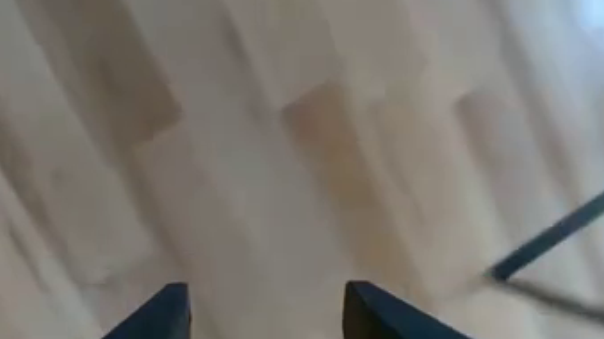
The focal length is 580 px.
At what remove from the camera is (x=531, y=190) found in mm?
369

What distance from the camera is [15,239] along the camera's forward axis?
0.256m

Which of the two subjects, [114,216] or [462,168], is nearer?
[114,216]

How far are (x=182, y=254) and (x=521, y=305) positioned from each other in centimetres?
21.7

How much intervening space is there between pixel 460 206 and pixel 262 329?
0.446 feet

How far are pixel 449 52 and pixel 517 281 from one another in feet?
0.476

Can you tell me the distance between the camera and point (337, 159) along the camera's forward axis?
31.8 centimetres

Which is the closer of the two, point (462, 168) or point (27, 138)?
point (27, 138)

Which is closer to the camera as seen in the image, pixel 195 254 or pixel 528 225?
pixel 195 254

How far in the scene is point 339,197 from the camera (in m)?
0.320

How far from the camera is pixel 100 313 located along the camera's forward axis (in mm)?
273

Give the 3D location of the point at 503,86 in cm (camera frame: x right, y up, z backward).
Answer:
(11.4, 4.7, -35.5)

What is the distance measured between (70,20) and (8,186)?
0.083 metres

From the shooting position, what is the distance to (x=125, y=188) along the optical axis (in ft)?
0.901

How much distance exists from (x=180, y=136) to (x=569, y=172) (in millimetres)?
242

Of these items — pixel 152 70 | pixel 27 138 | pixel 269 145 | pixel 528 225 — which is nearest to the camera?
pixel 27 138

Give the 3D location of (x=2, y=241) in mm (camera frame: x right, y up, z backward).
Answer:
(-141, -34, -253)

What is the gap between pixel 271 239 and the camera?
30.6cm

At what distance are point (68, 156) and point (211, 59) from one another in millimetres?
84

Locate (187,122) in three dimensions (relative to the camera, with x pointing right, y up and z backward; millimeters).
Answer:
(-57, 23, -285)

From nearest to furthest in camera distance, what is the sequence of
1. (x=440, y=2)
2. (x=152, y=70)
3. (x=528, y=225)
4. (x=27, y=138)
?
(x=27, y=138), (x=152, y=70), (x=440, y=2), (x=528, y=225)

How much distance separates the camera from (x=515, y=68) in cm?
35.8

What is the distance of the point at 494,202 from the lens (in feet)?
1.177
